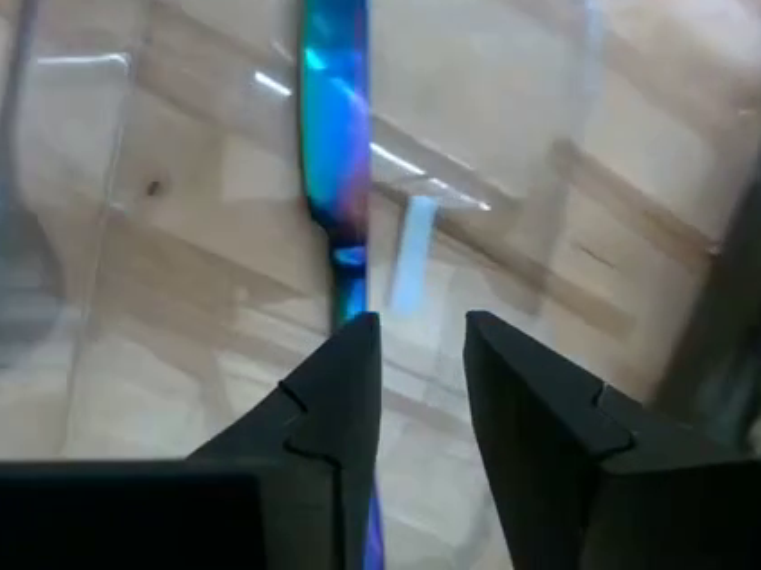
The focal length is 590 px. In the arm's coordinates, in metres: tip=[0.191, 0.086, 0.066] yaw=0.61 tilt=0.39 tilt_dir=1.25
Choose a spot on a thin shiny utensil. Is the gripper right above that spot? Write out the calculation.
Thin shiny utensil: pixel (333, 38)
Going straight down, the gripper lands at: (333, 275)
Offset right in the picture ≈ 0.000 m
Offset up in the picture ≈ 0.072 m
Picture right, in the arm's axes = (cos(yaw), sin(yaw)) = (cos(0.61), sin(0.61)) = (0.820, 0.573)
Picture up, in the arm's axes = (-sin(yaw), cos(yaw)) = (-0.573, 0.820)
Move = offset right × picture right + offset up × picture up = 0.000 × (0.820, 0.573) + 0.072 × (-0.573, 0.820) = (-0.041, 0.059) m
Goal = tip + move = (0.191, 0.086) + (-0.041, 0.059) = (0.150, 0.145) m
Length of the move = √((-0.041)² + 0.059²) = 0.072 m
Lined up (within 0.02 m)? 0.072 ≥ 0.02, so no
